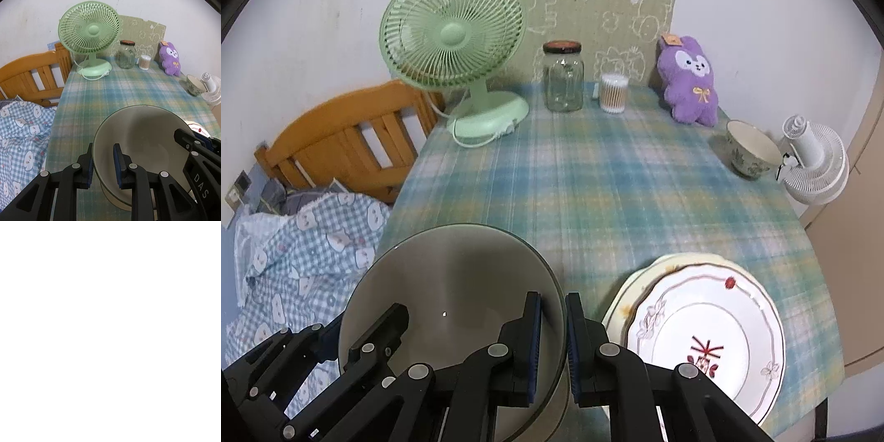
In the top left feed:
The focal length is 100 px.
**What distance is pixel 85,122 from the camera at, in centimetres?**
27.8

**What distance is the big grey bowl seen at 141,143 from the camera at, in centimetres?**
14.0

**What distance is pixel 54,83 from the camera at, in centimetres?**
61.5

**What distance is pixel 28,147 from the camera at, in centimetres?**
36.3

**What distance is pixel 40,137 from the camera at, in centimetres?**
44.6

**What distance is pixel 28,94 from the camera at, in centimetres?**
61.7

